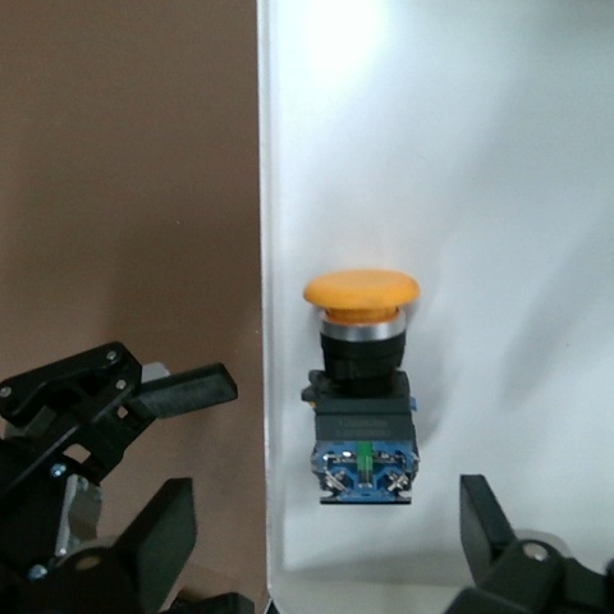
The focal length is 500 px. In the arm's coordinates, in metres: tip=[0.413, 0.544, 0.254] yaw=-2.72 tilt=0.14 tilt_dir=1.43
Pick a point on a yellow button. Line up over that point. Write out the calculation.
Yellow button: pixel (360, 383)
Spot straight below the gripper: (352, 373)
Error right in the picture ≈ 0.004 m
Error up in the picture ≈ -0.005 m
Picture right, in the arm's axes = (cos(yaw), sin(yaw)) = (cos(-2.72), sin(-2.72)) = (-0.912, -0.409)
Picture up, in the arm's axes = (-sin(yaw), cos(yaw)) = (0.409, -0.912)
Move = error right × picture right + error up × picture up = 0.004 × (-0.912, -0.409) + (-0.005) × (0.409, -0.912) = (-0.006, 0.003) m
Goal = tip + move = (0.413, 0.544) + (-0.006, 0.003) = (0.407, 0.547) m
Length of the move = √((-0.006)² + 0.003²) = 0.007 m
Lined up already (within 0.02 m)? 0.007 < 0.02, so yes
